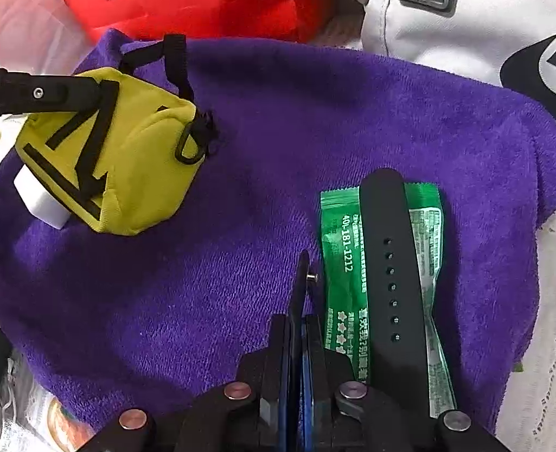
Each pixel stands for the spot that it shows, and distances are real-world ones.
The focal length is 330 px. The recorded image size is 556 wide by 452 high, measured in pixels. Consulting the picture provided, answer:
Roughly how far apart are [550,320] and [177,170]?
0.19 metres

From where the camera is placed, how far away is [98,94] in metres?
0.15

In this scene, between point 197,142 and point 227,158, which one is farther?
point 227,158

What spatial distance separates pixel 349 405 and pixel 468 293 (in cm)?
6.3

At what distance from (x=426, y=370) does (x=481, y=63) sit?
0.14 meters

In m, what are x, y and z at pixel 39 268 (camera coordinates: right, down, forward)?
(-0.156, 0.026, 0.177)

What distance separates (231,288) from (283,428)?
0.08 m

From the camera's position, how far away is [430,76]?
14.2 cm

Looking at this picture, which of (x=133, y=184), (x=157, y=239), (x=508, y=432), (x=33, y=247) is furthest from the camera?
(x=33, y=247)

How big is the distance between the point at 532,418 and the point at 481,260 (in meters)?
0.07

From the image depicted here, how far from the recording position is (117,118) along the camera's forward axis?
151 mm

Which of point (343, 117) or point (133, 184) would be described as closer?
point (133, 184)

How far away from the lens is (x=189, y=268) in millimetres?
153

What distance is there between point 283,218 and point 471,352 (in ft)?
0.32

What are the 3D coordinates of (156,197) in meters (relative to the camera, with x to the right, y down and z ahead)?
(-0.057, -0.013, 0.149)

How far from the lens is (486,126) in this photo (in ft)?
0.42

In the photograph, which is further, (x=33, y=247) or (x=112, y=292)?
(x=33, y=247)

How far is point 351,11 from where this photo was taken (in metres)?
0.23

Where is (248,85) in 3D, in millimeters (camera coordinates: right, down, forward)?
(-19, -89, 199)

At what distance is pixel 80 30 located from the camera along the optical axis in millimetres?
266

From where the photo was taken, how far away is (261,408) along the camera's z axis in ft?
0.23

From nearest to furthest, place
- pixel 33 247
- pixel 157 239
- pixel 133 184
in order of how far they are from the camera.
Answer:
1. pixel 133 184
2. pixel 157 239
3. pixel 33 247

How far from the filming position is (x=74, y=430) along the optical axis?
0.13 m
